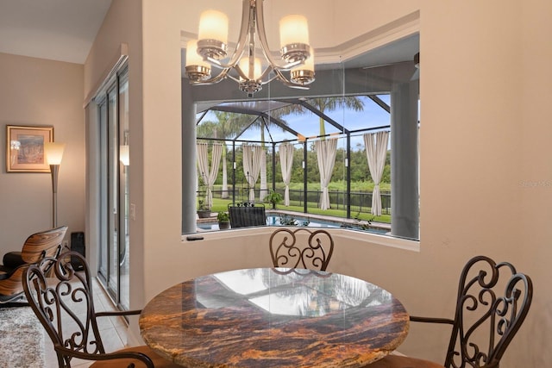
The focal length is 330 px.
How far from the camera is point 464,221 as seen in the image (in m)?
2.04

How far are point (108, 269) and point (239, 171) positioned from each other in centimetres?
225

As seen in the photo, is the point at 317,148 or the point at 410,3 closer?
the point at 410,3

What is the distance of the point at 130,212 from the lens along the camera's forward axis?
262 cm

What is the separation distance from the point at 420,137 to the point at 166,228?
75.1 inches

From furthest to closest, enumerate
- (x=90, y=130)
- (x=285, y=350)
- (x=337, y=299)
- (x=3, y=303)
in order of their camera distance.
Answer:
(x=90, y=130) → (x=3, y=303) → (x=337, y=299) → (x=285, y=350)

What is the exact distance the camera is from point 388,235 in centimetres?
263

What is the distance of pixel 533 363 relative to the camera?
1.81 metres

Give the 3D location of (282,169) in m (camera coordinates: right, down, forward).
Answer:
(0.06, -0.14, 3.15)

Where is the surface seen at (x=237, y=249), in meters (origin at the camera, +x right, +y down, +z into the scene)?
(-0.32, 0.55, 2.79)

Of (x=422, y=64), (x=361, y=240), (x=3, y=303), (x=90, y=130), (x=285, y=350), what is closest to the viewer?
(x=285, y=350)

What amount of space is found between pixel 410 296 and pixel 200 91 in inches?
88.6

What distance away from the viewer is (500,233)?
1.93 metres

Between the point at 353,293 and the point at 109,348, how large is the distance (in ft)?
7.03

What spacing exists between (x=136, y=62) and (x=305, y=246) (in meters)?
2.00

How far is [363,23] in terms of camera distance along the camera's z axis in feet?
8.61

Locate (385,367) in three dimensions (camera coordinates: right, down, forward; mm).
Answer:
(480, 808, 1458)

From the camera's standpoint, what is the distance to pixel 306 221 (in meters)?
3.08

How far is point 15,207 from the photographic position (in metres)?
4.64

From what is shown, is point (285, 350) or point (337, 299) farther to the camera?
point (337, 299)

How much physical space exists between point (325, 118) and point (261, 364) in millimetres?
2418

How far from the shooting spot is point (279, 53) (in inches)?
116

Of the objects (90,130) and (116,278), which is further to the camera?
(90,130)
